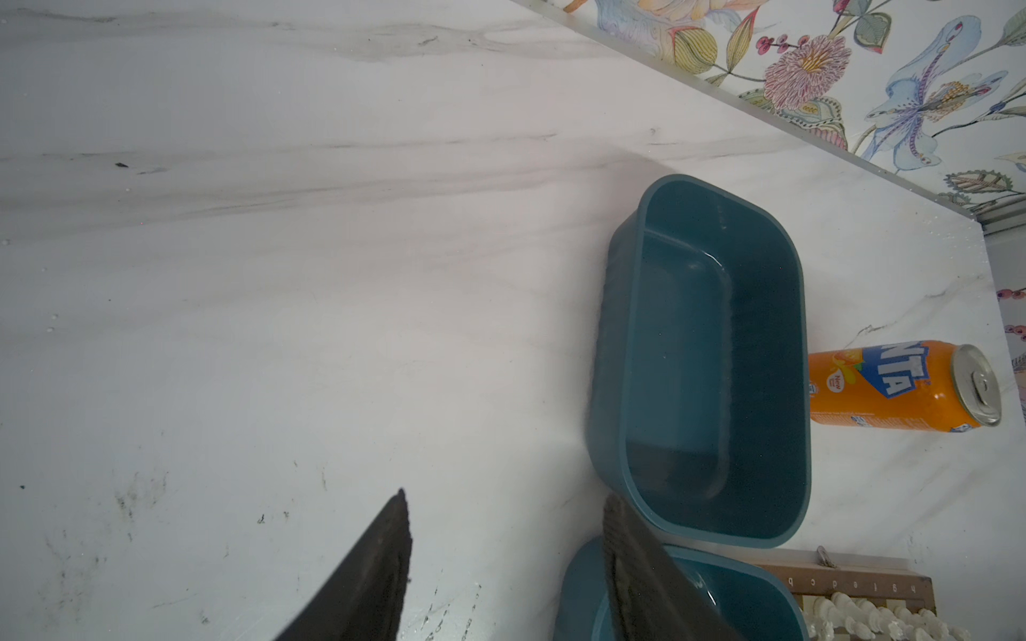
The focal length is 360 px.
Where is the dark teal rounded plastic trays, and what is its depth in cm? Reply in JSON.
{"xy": [766, 389], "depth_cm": 30.6}
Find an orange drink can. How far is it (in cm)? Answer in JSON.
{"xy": [888, 389], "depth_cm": 28.5}
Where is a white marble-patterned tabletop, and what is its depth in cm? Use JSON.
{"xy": [278, 278], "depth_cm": 24.3}
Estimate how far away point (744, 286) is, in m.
0.347
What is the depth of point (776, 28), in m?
0.399
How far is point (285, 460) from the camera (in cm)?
22.3
